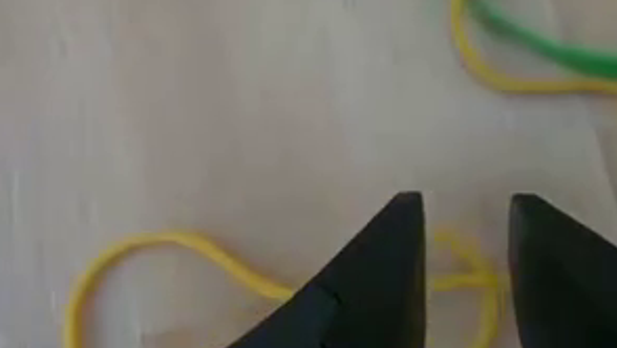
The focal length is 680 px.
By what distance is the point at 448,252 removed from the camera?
117 millimetres

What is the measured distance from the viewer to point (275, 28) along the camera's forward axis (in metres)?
0.126

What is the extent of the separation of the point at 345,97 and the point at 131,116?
4.0 cm

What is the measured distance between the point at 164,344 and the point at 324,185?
0.039 metres

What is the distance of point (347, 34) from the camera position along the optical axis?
4.85 inches

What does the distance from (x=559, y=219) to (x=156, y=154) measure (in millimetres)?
73

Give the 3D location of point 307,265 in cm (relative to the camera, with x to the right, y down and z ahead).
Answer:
(0.0, 1.6, 12.2)

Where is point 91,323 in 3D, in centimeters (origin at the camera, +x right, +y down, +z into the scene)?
(-3.7, 2.6, 12.9)

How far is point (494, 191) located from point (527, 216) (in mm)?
24

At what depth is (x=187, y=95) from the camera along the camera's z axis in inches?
5.05

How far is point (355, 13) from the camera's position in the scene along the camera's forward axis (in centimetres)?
12.3

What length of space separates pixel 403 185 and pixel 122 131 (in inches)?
2.07

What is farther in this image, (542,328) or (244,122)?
(244,122)

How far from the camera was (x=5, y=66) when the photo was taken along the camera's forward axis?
0.445 ft

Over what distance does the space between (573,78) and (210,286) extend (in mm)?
74

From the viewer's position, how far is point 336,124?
123 mm

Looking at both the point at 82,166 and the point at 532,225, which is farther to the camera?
the point at 82,166

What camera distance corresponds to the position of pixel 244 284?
4.86 inches

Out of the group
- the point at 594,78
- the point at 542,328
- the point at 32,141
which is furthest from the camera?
the point at 32,141

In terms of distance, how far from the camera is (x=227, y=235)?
12.5cm

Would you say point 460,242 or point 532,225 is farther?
point 460,242

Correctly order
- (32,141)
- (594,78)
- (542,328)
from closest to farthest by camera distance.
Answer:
(542,328)
(594,78)
(32,141)

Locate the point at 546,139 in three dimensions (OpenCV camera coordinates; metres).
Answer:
(0.042, -0.006, 0.115)
